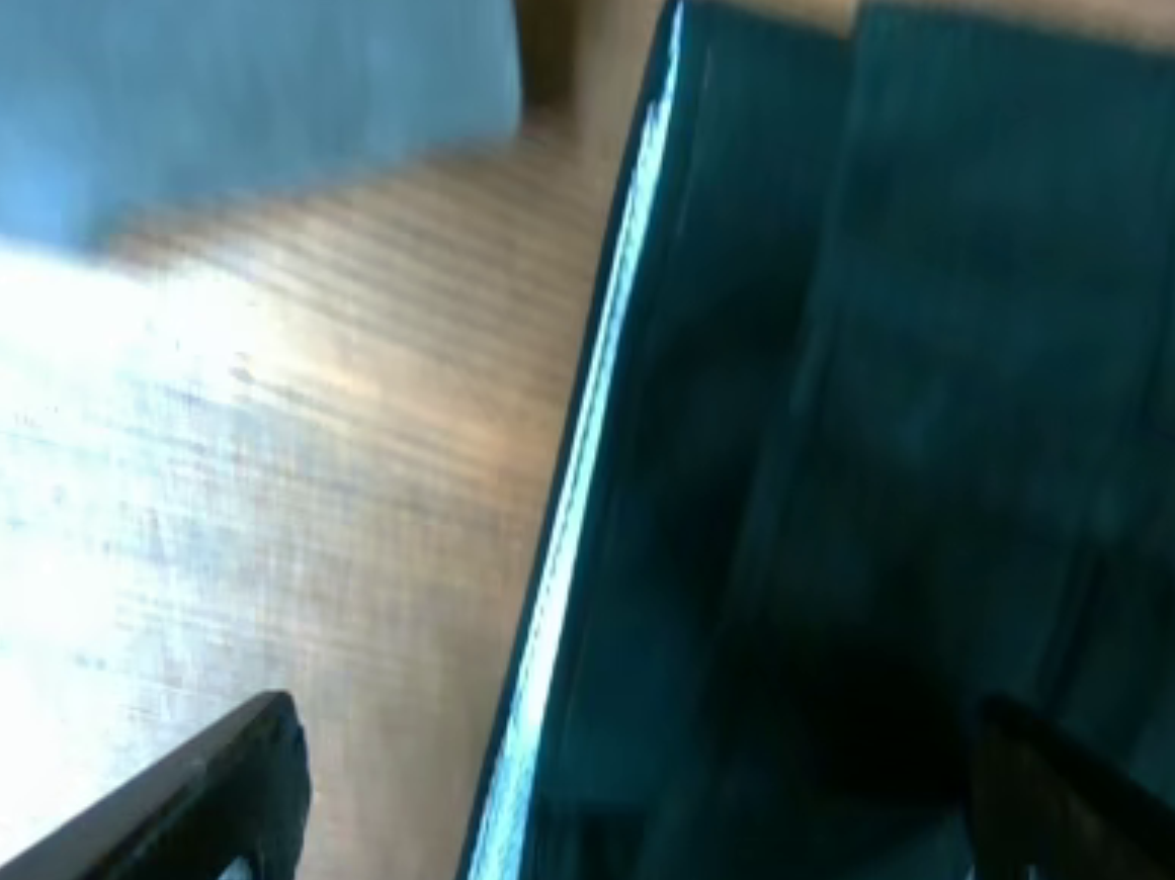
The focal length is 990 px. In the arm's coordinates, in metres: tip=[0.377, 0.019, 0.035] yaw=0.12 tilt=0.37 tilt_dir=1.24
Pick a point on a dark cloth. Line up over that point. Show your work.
Dark cloth: at (1140, 456)
Spot straight below the gripper: (585, 599)
Gap right in the picture ≈ 0.087 m
Gap up in the picture ≈ 0.018 m
Picture right, in the arm's axes = (cos(yaw), sin(yaw)) = (cos(0.12), sin(0.12)) = (0.993, 0.120)
Picture up, in the arm's axes = (-sin(yaw), cos(yaw)) = (-0.120, 0.993)
Move = gap right · picture right + gap up · picture up = 0.087 · (0.993, 0.120) + 0.018 · (-0.120, 0.993) = (0.084, 0.028) m
New position = tip + move = (0.377, 0.019) + (0.084, 0.028) = (0.461, 0.047) m
Length of the move = √(0.084² + 0.028²) = 0.089 m
Lined up already (within 0.02 m)? 0.089 ≥ 0.02, so no
